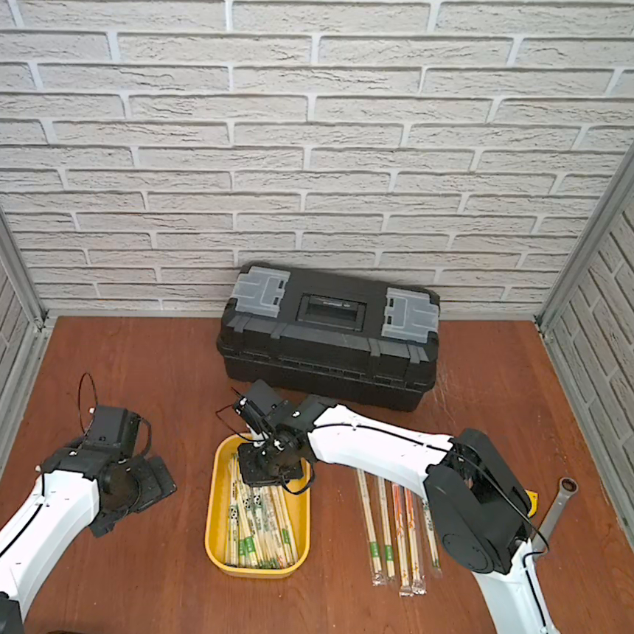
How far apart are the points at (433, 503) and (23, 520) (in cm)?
40.6
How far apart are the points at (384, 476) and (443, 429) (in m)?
0.477
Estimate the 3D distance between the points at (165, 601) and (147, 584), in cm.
4.2
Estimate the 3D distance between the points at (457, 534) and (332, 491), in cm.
44.0
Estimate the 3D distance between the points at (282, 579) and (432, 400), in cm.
47.9
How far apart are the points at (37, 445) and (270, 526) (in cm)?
47.6
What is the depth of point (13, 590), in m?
0.445
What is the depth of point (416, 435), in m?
0.604
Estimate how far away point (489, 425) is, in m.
1.053
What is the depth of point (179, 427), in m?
1.044
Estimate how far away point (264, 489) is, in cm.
93.4
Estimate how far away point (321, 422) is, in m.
0.681
